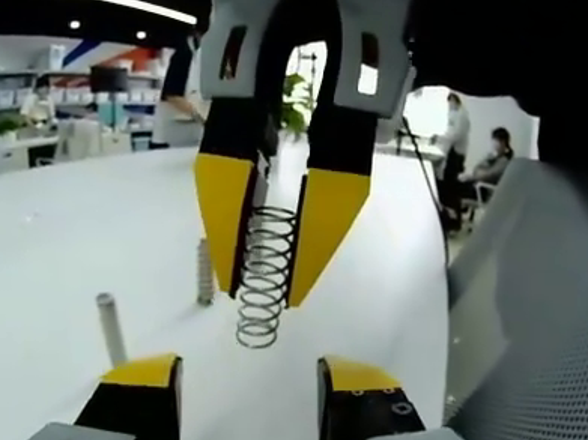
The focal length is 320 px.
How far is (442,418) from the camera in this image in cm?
15.8

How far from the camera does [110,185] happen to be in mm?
669

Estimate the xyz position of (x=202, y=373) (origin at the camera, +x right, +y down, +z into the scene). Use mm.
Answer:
(-58, 101, 185)

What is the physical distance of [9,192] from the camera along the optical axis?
53.0 cm

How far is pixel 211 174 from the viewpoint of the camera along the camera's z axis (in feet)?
0.344

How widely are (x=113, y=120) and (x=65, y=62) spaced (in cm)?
180.2

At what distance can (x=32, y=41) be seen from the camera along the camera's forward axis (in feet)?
9.677

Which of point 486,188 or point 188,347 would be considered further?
point 486,188

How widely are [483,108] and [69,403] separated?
184.69 inches

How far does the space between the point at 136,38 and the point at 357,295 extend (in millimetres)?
5738

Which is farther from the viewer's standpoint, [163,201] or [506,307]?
[163,201]

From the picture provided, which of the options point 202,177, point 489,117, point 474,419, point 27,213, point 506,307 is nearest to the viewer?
point 202,177

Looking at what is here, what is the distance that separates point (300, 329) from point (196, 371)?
91 mm

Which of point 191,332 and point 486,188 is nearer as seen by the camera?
point 191,332

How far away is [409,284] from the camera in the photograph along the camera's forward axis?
1.087ft

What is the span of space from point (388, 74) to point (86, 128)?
3.054 metres

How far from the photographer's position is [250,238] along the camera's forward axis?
0.108 metres

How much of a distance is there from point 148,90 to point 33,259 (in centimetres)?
542.4

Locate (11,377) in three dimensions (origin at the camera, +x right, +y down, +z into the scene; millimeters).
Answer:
(-181, 109, 127)

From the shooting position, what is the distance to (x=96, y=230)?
1.280 ft

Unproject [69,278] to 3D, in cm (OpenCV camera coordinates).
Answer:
(-22.5, 6.2, 26.2)

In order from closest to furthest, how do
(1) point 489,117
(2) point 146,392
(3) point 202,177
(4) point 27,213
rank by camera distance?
(2) point 146,392 < (3) point 202,177 < (4) point 27,213 < (1) point 489,117

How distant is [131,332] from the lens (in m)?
0.210
